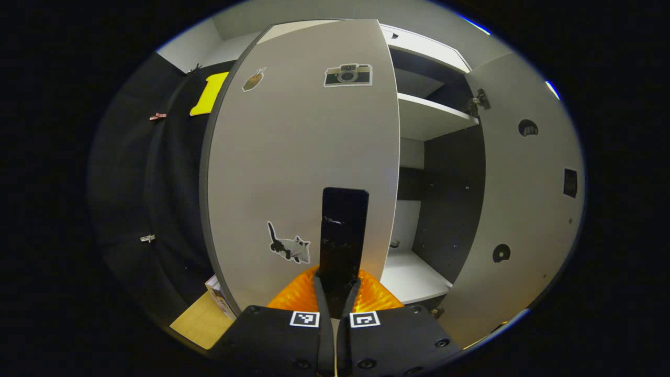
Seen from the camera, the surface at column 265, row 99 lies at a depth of 17.7 centimeters.
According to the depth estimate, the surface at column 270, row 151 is 18.0 centimeters from the camera.
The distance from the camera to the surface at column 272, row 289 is 20.8 centimeters.
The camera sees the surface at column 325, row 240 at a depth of 11.9 centimeters.
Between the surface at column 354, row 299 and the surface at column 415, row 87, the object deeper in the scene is the surface at column 415, row 87.
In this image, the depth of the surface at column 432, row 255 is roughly 41.6 centimeters.
